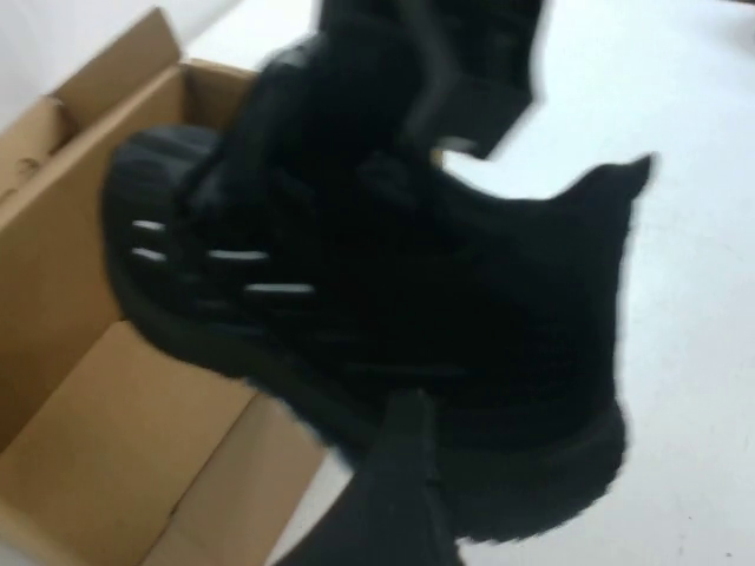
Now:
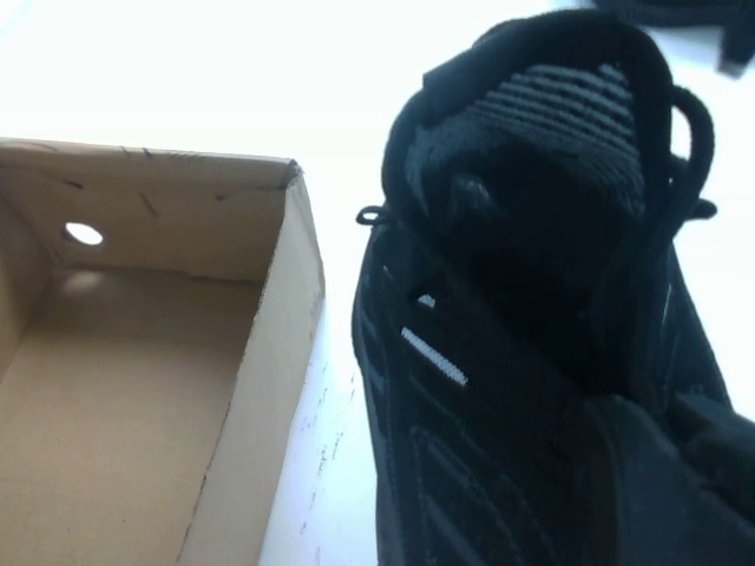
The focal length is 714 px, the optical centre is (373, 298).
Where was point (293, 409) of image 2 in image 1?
hidden
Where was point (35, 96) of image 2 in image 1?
[245, 56]
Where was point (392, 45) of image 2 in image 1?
[566, 58]
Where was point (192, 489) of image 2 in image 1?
hidden
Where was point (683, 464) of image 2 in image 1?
on the gripper
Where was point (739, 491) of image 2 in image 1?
on the gripper
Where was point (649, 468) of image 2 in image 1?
on the gripper
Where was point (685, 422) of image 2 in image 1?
on the gripper
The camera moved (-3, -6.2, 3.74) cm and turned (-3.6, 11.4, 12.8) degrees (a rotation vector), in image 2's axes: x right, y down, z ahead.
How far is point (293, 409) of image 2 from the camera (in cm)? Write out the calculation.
In image 1: hidden, so can't triangulate
Estimated depth: about 44.8 cm
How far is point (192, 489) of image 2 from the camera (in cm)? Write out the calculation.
In image 1: hidden, so can't triangulate
Estimated depth: about 42.8 cm
